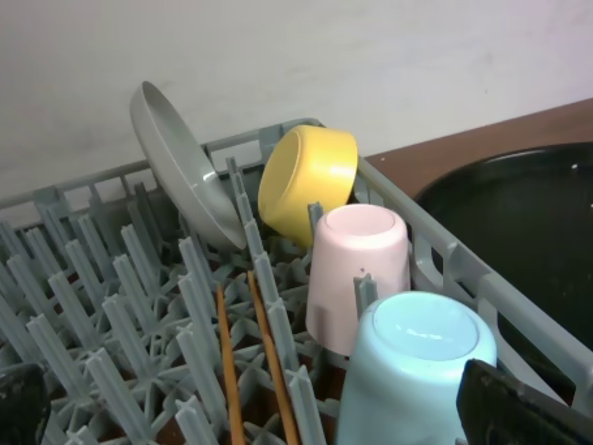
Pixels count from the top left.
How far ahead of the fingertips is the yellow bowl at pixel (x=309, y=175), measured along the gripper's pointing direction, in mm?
269 mm
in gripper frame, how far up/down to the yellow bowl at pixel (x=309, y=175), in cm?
3.9 cm down
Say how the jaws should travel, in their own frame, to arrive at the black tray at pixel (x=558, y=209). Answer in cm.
29.3 cm right, 8.4 cm down, 30.6 cm forward
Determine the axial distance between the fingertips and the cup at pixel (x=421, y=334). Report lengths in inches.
2.9 in
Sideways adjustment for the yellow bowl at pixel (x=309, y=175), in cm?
4.5 cm right
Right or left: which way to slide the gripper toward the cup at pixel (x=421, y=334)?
Right
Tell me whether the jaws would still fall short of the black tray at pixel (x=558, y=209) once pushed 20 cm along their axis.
Yes
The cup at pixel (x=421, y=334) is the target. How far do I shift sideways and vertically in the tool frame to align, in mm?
71 mm right, 45 mm down
